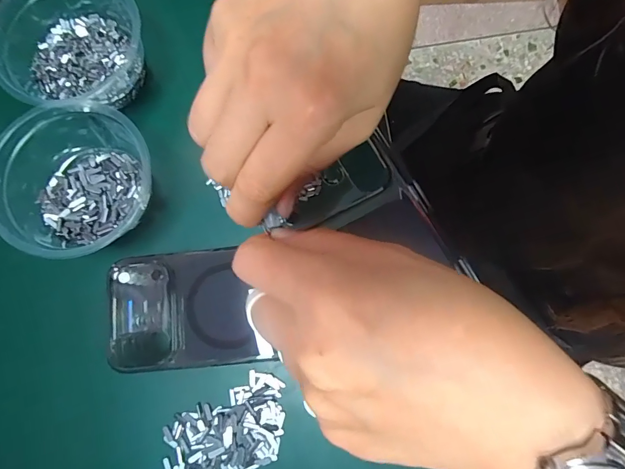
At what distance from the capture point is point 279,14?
0.14 metres

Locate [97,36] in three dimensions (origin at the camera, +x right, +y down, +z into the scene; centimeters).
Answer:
(-17.7, -16.4, 32.6)

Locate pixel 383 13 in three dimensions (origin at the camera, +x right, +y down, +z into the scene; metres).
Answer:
(0.028, -0.086, 0.148)

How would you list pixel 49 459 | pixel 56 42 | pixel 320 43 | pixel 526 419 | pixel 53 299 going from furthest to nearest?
pixel 53 299 > pixel 49 459 > pixel 56 42 > pixel 320 43 > pixel 526 419

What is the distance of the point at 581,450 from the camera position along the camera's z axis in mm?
115

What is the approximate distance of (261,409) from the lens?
28.5 centimetres

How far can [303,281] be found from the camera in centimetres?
12.5

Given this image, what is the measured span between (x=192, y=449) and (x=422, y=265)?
0.24 metres

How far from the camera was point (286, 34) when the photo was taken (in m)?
0.14

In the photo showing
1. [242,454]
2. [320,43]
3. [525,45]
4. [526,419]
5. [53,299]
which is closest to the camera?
[526,419]

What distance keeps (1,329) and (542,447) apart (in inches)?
19.24

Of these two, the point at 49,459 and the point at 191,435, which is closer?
the point at 191,435

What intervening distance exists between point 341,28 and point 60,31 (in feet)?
0.98

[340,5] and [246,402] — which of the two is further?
[246,402]

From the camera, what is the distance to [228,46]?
0.490 ft

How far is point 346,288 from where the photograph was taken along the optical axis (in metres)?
0.12

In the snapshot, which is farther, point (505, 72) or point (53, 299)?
point (505, 72)

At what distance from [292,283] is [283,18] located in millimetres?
98

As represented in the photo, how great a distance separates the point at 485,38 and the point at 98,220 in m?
1.24

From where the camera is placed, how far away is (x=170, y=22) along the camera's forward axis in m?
0.62

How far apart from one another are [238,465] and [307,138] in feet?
0.81

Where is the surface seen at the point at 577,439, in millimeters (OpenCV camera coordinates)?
(83, 64, 117)

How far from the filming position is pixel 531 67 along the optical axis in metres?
1.12
